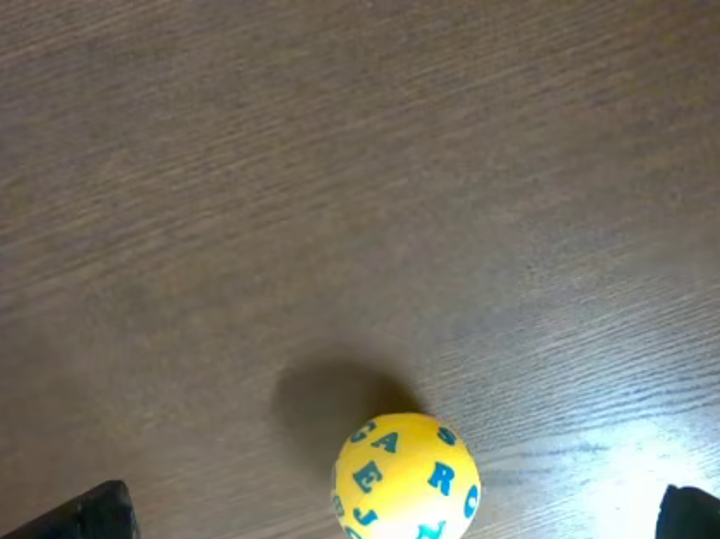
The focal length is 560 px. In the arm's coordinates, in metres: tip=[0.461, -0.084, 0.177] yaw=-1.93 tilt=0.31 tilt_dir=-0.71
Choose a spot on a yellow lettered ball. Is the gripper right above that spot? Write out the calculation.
Yellow lettered ball: pixel (405, 481)
Spot straight below the gripper: (364, 329)
Error right in the image ≈ 0.015 m
Error up in the image ≈ -0.053 m
Image right, in the arm's axes = (cos(yaw), sin(yaw)) = (cos(-1.93), sin(-1.93)) = (-0.352, -0.936)
Image up, in the arm's axes = (-sin(yaw), cos(yaw)) = (0.936, -0.352)
Move = error right × image right + error up × image up = 0.015 × (-0.352, -0.936) + (-0.053) × (0.936, -0.352) = (-0.055, 0.005) m
New position = tip + move = (0.461, -0.084) + (-0.055, 0.005) = (0.406, -0.079) m
Length of the move = √((-0.055)² + 0.005²) = 0.055 m
Lined up (within 0.02 m)? 0.055 ≥ 0.02, so no
